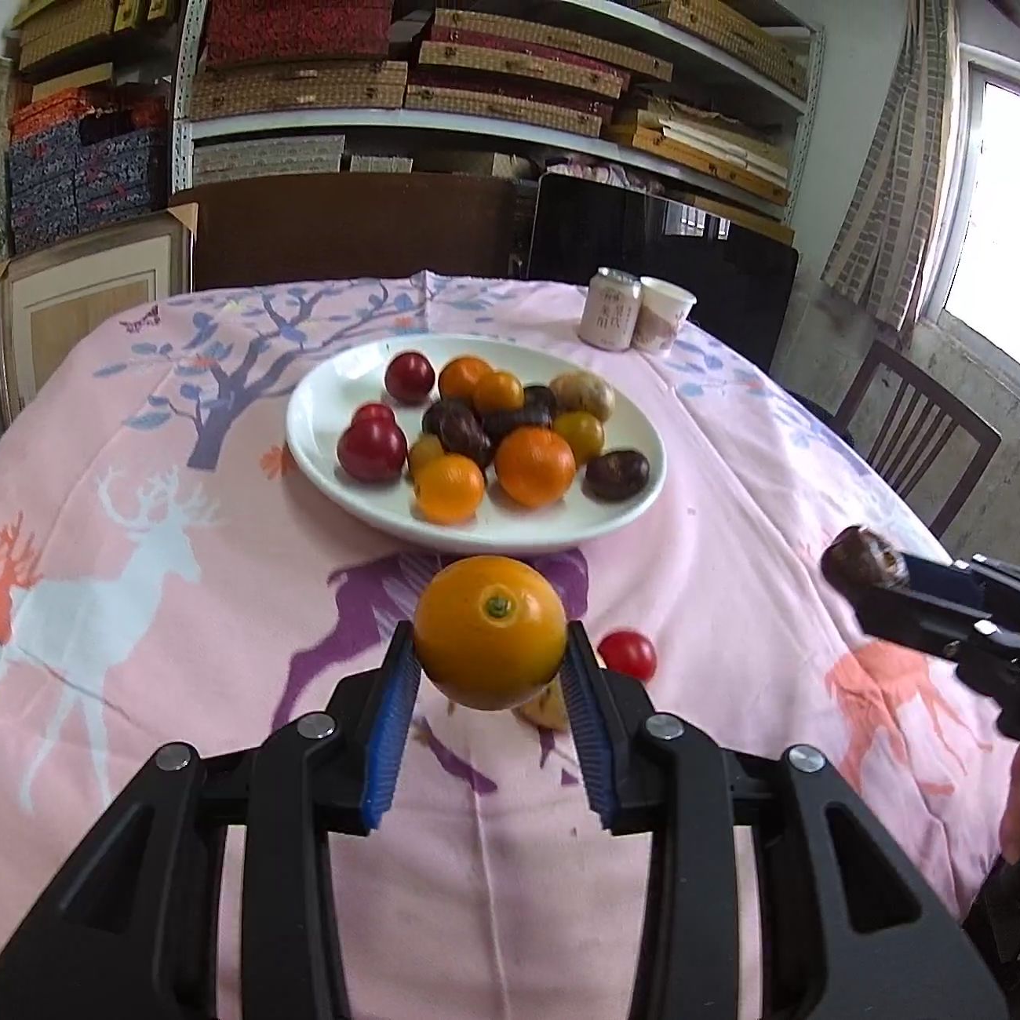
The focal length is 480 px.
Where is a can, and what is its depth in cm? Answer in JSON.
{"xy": [610, 308], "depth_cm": 50.4}
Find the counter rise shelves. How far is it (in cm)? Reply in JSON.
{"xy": [496, 127], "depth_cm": 93.8}
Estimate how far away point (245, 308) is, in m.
0.49
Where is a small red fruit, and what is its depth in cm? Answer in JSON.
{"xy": [627, 656], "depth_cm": 20.2}
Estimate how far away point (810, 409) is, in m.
1.32
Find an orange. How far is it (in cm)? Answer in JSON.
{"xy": [489, 630], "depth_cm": 9.6}
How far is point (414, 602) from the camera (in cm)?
23.3
